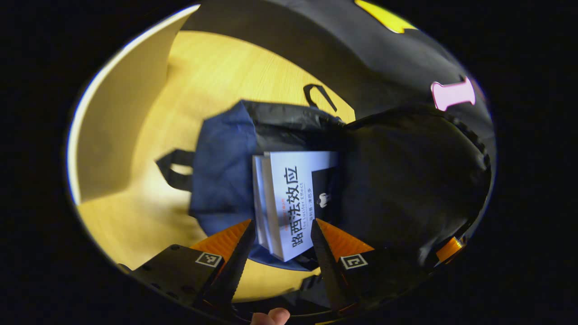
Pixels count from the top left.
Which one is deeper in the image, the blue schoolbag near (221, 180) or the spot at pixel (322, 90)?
The spot at pixel (322, 90)
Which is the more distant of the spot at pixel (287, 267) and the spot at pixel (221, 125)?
The spot at pixel (287, 267)
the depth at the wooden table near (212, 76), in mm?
About 196 mm
